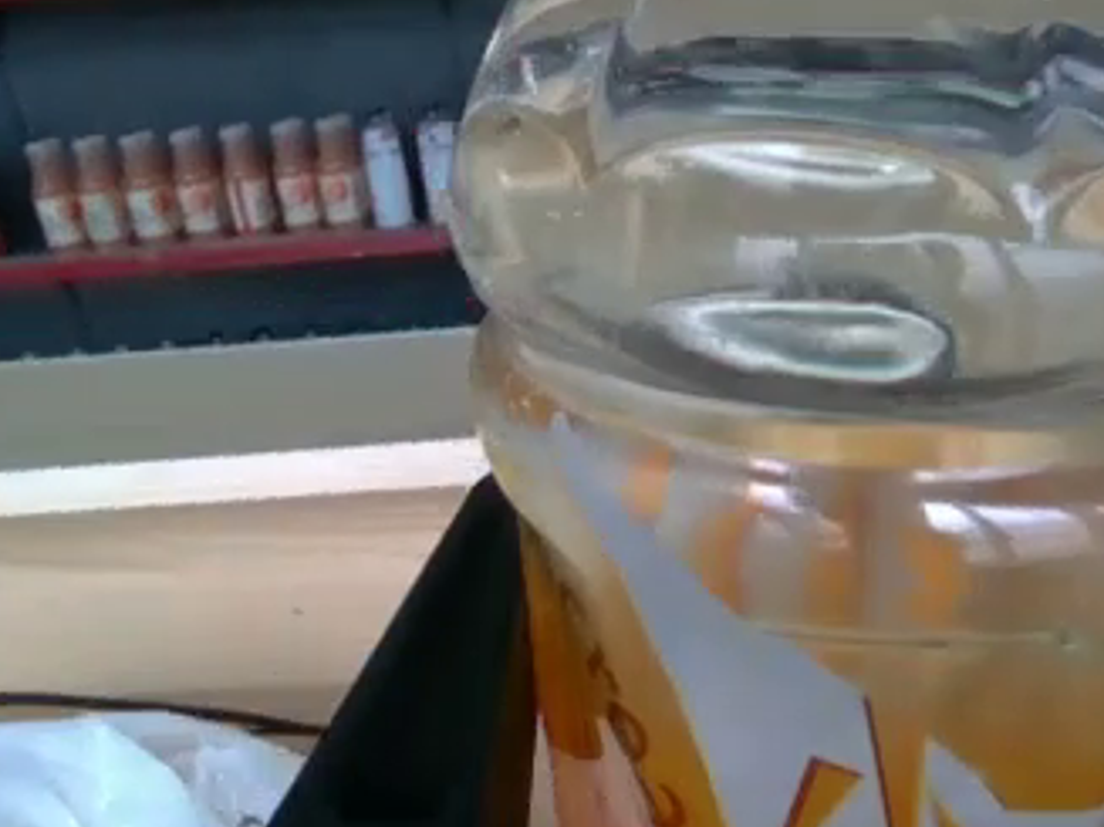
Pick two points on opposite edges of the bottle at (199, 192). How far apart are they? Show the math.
Physical span ≈ 15.7 cm
Opposite edges: (191, 128), (205, 239)
Apparent span = √((205 − 191)² + (239 − 128)²) = 112 px
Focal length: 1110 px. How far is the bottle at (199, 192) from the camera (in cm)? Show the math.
Depth = focal length × physical span ÷ apparent span = 1110 × 15.7 ÷ 112 = 155.6 cm
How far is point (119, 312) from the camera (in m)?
1.681
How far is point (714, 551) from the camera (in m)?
0.079
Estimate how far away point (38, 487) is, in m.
0.393
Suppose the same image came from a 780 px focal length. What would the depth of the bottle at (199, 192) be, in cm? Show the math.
Depth = focal length × physical span ÷ apparent span = 780 × 15.7 ÷ 112 = 109.3 cm
